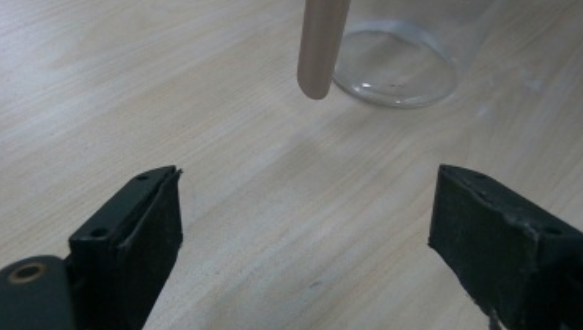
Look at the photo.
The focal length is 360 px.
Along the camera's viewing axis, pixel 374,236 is 14.6 cm out.
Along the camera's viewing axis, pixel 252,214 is 14.8 cm out.
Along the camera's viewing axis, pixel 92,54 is 20.1 cm out.
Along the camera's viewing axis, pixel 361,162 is 16.6 cm out.
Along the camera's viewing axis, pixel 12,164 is 15.6 cm out.
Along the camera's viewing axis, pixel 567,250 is 6.3 cm out.
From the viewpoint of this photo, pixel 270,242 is 14.2 cm away.
